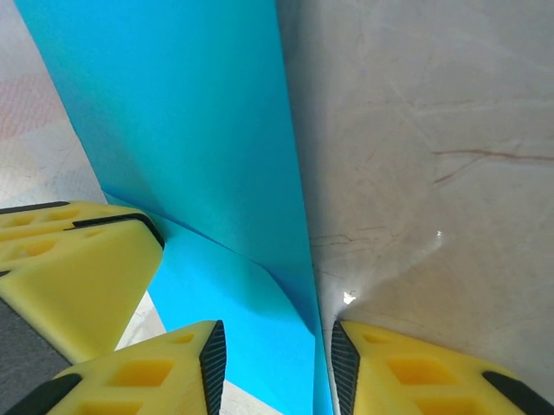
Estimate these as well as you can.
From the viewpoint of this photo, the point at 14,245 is 89 mm away.
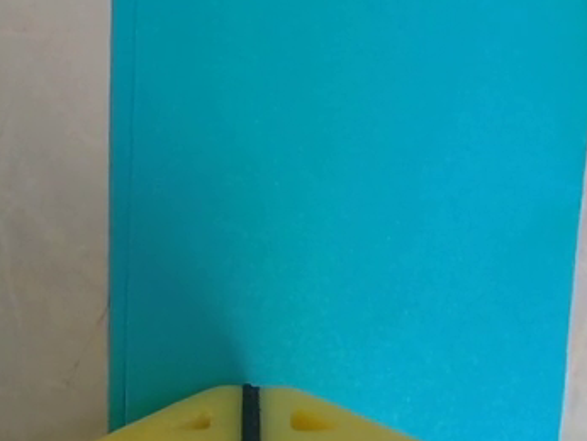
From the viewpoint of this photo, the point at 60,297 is 76 mm away.
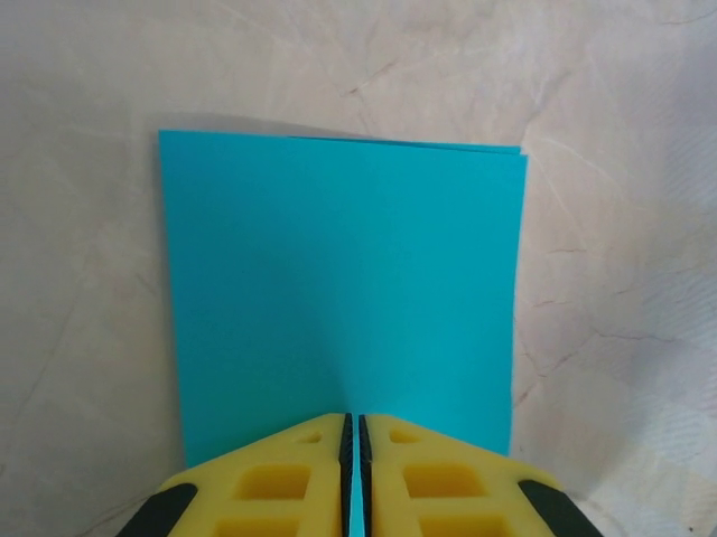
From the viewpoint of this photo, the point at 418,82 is 93 mm away.
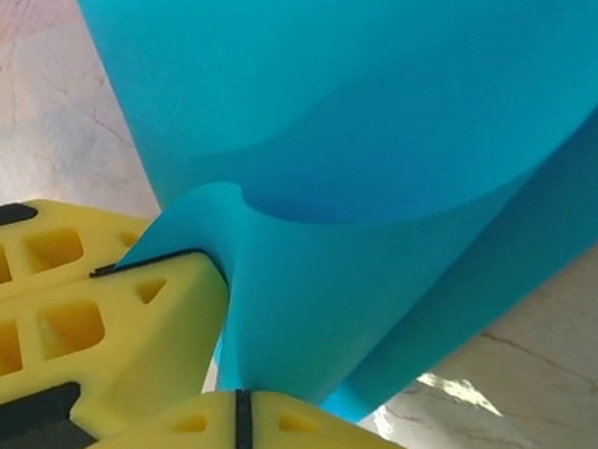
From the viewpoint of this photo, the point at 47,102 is 161 mm away.
